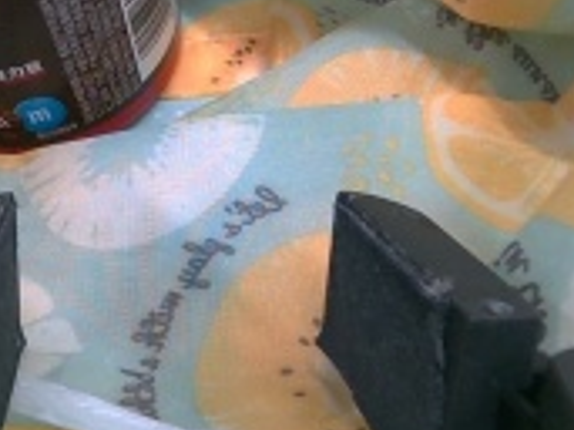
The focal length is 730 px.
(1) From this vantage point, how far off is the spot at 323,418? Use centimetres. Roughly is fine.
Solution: The camera is 10 cm from the spot at 323,418.
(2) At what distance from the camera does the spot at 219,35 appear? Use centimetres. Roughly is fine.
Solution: I'd estimate 17 cm.
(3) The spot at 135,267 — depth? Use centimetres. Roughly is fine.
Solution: Its depth is about 13 cm.
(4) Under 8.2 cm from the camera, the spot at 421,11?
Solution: no
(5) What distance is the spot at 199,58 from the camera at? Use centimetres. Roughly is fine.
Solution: Maybe 17 cm.
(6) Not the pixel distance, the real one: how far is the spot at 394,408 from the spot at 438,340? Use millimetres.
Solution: Approximately 13 mm.
